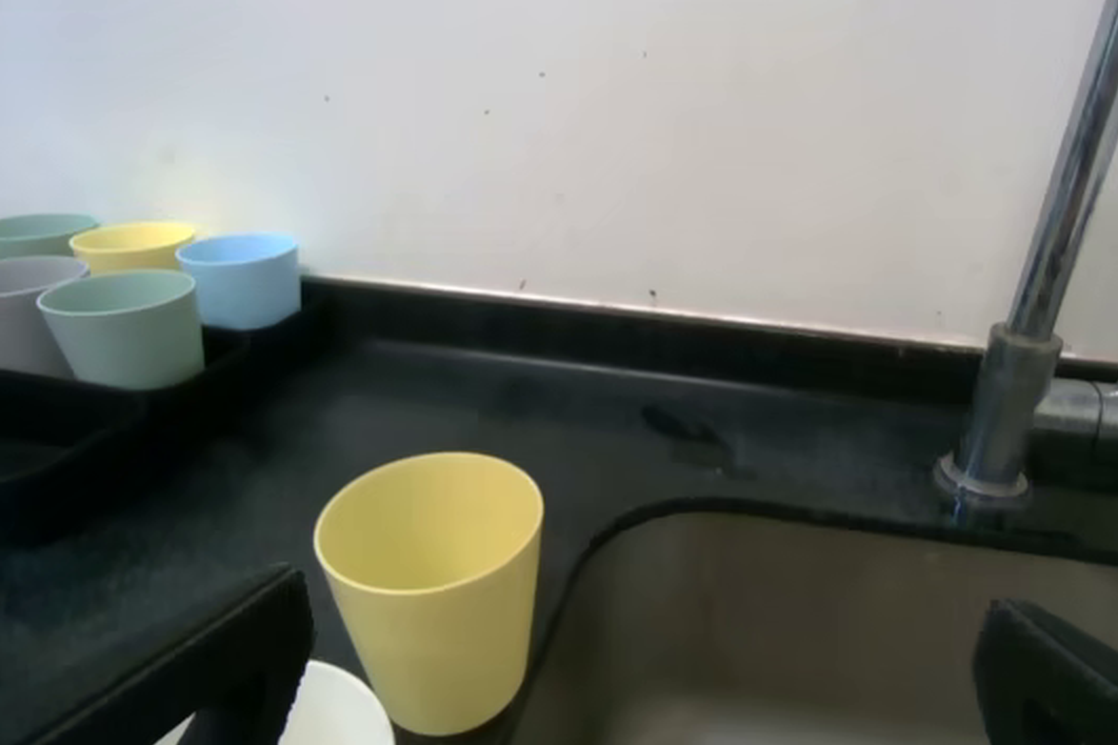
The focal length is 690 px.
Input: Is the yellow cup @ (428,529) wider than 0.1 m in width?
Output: No.
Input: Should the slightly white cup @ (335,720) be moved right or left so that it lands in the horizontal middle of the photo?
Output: right
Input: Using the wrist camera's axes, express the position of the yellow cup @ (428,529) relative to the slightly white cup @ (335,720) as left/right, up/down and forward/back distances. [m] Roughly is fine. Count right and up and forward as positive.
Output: [0.03, 0.07, 0.02]
